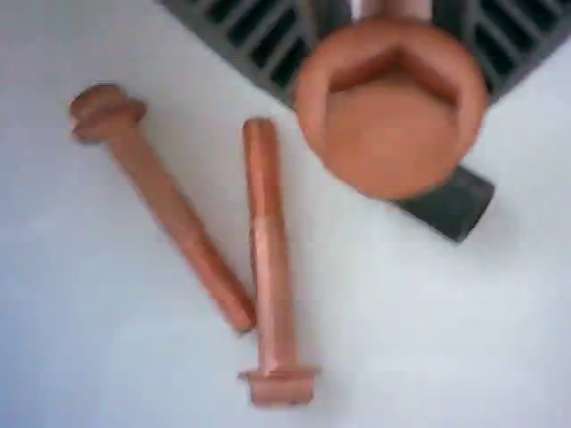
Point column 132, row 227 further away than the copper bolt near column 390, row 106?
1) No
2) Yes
2
